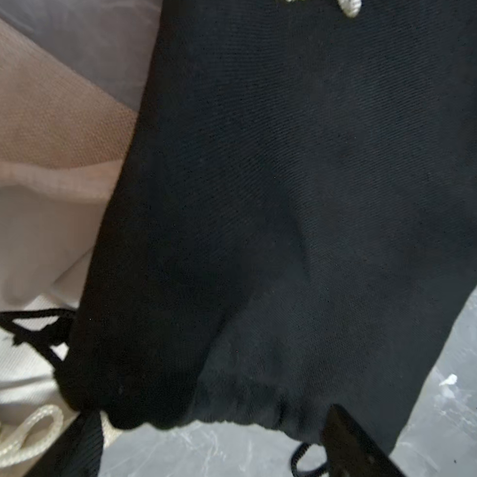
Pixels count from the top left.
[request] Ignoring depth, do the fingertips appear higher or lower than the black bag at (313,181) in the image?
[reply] lower
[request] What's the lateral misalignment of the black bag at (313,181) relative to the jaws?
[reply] 41 mm right
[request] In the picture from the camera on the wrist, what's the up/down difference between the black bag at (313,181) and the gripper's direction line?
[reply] 46 mm up
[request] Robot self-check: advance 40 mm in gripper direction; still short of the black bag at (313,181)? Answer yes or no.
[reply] yes
